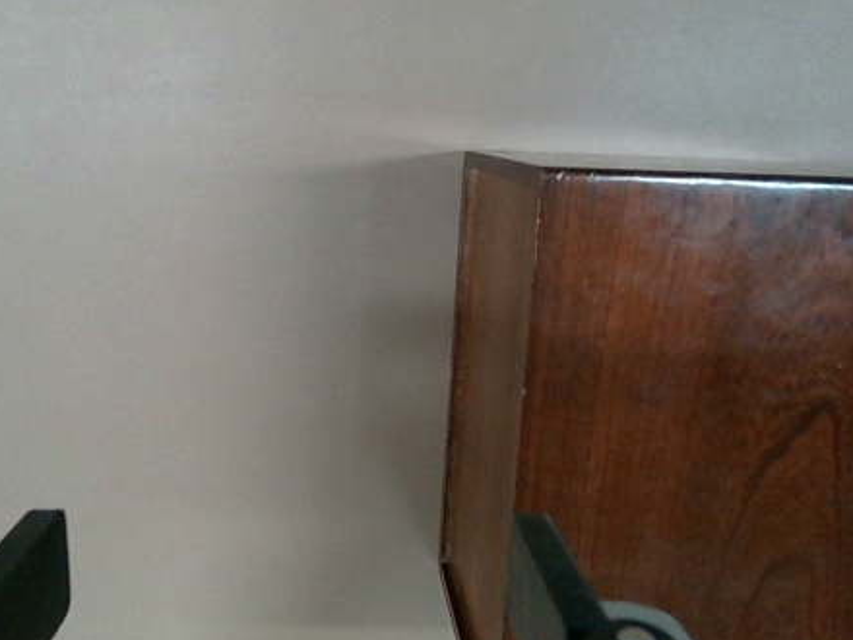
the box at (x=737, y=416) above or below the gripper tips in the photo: above
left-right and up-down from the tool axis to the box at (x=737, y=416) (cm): 21.8 right and 3.4 down
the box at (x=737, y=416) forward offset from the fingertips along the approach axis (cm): 22.0
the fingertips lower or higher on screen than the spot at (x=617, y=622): higher
